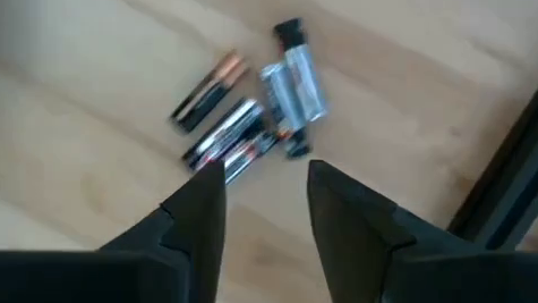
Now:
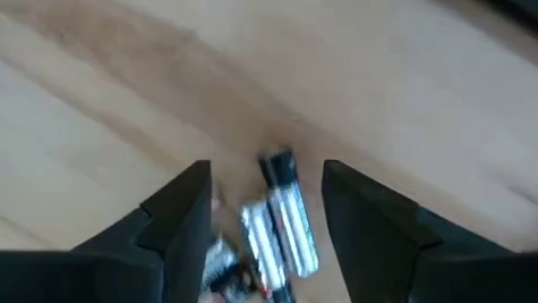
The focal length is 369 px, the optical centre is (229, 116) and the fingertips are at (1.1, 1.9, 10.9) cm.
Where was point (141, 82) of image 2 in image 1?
out of view
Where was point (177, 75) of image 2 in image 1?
out of view
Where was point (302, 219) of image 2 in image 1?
[312, 73]
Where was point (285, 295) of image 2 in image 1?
[301, 140]
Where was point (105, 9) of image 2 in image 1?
out of view
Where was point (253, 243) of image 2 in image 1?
[272, 97]
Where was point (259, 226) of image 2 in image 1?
[278, 82]
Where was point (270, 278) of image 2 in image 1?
[287, 123]
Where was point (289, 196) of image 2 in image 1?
[301, 55]
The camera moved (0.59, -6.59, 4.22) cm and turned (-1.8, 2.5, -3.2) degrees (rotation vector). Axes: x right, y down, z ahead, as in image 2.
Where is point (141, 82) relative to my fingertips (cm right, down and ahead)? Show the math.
In image 1: out of view, so can't triangulate
Estimated depth ≈ 14.9 cm
Right of the camera = (x - centre x) · depth / focal length = (141 - 229) · 14.9 / 369 = -3.6 cm
Down from the camera = (y - centre y) · depth / focal length = (82 - 116) · 14.9 / 369 = -1.4 cm
From the fingertips = (right, down, depth) - fingertips = (-3.6, -1.4, 14.9) - (1.1, 1.9, 10.9) = (-4.7, -3.3, 4.0) cm
Between the fingers? no
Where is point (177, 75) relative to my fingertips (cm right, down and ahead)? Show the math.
In image 1: out of view, so can't triangulate
Estimated depth ≈ 14.8 cm
Right of the camera = (x - centre x) · depth / focal length = (177 - 229) · 14.8 / 369 = -2.1 cm
Down from the camera = (y - centre y) · depth / focal length = (75 - 116) · 14.8 / 369 = -1.6 cm
From the fingertips = (right, down, depth) - fingertips = (-2.1, -1.6, 14.8) - (1.1, 1.9, 10.9) = (-3.2, -3.5, 3.9) cm
Between the fingers? no
